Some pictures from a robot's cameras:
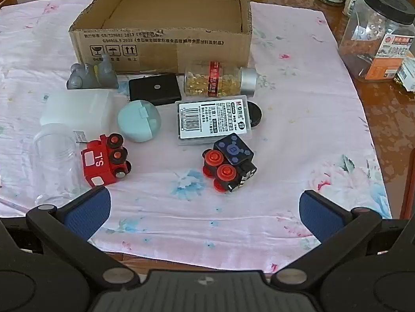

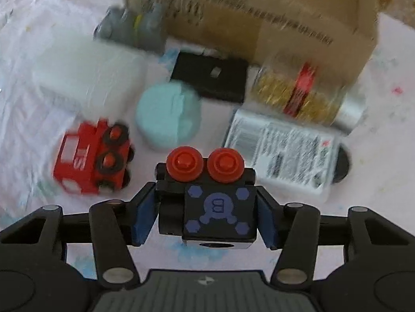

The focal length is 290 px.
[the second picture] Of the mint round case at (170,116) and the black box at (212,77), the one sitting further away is the black box.
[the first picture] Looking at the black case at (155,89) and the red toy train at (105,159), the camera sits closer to the red toy train.
